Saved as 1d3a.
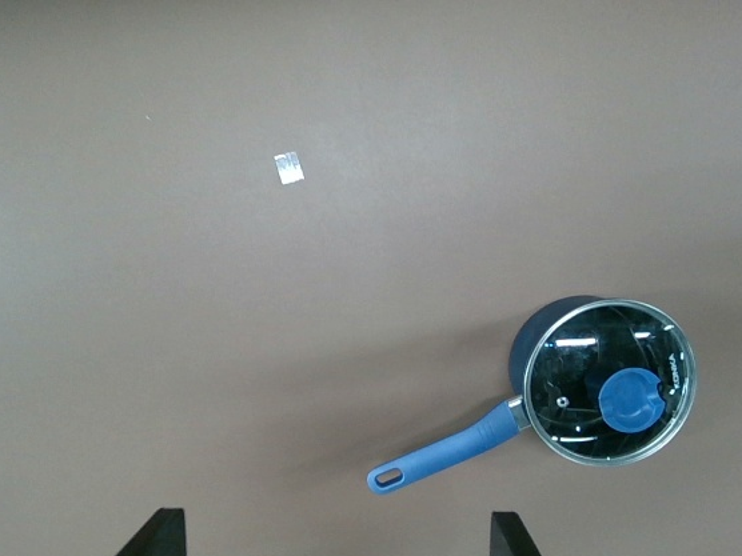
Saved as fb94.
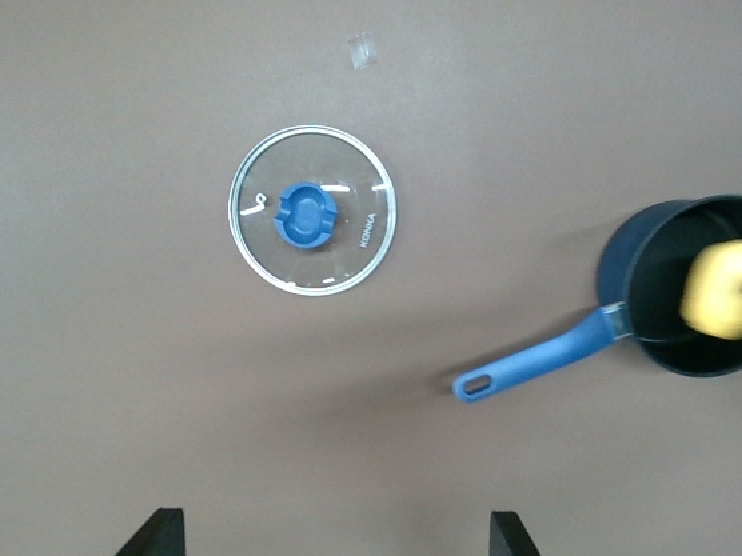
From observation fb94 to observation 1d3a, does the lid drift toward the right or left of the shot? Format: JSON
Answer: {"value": "right"}
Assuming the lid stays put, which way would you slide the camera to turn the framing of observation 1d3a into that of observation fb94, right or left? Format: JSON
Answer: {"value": "right"}
